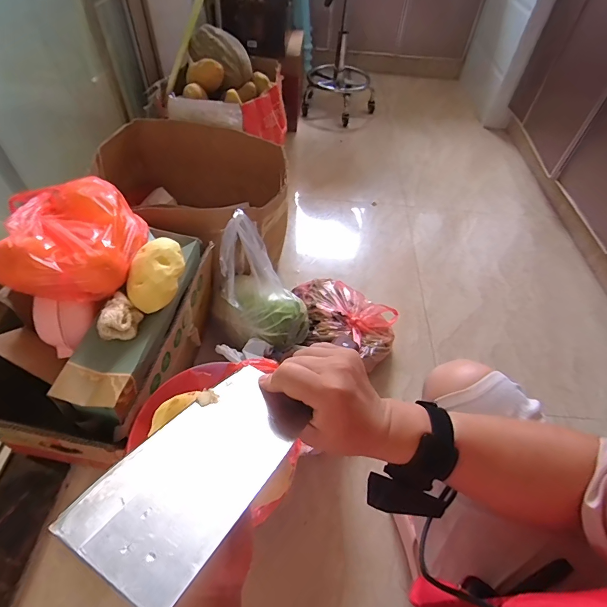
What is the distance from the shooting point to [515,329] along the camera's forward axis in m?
1.070

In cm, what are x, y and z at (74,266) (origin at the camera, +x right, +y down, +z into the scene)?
(-32.7, -5.3, 52.7)

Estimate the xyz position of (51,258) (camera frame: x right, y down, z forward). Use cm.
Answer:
(-36.0, -6.5, 52.7)

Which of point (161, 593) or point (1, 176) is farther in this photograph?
point (1, 176)

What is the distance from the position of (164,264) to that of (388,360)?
0.618 metres

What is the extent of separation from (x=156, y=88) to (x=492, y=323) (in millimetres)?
1216

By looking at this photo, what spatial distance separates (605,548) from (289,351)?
2.081 ft

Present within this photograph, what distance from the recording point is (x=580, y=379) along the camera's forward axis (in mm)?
963

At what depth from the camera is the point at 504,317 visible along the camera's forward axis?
1097 millimetres

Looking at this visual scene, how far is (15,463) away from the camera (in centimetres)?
73.7

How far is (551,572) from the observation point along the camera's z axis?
351mm

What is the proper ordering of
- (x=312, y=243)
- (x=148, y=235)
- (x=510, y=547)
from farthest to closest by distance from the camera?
(x=312, y=243), (x=148, y=235), (x=510, y=547)

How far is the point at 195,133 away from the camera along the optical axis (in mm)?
1069

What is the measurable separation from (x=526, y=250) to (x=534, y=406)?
1.066 meters

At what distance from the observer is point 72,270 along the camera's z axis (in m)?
0.530

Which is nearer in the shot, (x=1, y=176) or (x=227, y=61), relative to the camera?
(x=1, y=176)

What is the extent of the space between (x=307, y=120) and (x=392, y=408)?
1799 millimetres

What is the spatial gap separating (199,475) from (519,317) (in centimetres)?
110.6

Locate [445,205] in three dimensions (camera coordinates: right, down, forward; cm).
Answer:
(55.6, -38.4, 144.2)

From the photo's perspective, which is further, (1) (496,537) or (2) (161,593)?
(1) (496,537)

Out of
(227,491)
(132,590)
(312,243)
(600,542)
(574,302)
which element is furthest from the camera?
(312,243)

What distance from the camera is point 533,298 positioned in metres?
1.143

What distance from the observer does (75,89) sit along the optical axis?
162.3 cm
